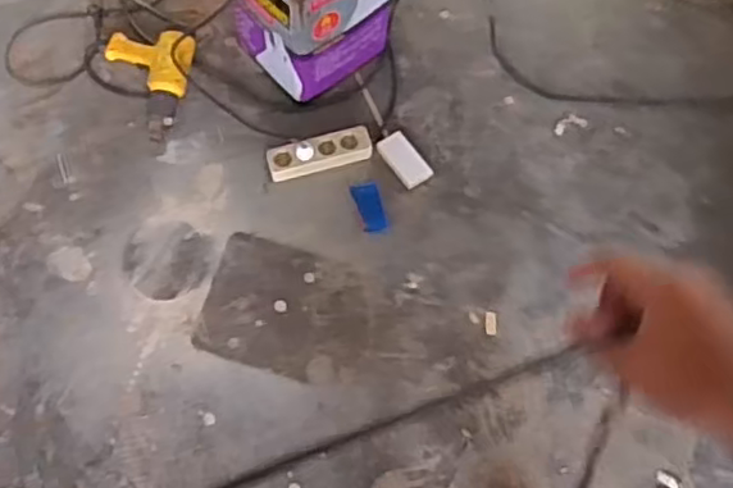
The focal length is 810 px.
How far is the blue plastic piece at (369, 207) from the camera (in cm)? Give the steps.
Opposite edges: (362, 183), (379, 233)
True size ≈ 9.9 cm
Size in the image = √((379 - 362)² + (233 - 183)²) = 53 px
Distance from the camera = focal length × true size / size in the image = 810 × 9.9 / 53 = 151.3 cm
